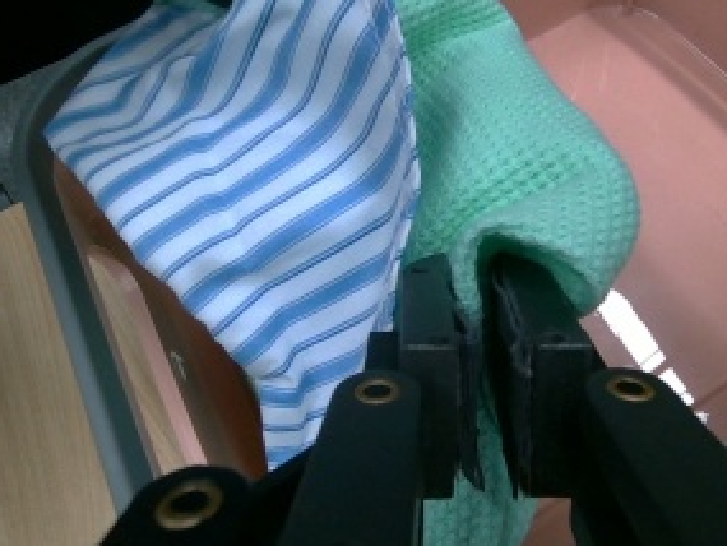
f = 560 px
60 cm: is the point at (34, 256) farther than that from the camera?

No

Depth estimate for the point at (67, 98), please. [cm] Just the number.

18

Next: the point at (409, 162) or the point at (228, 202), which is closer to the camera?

point at (409, 162)

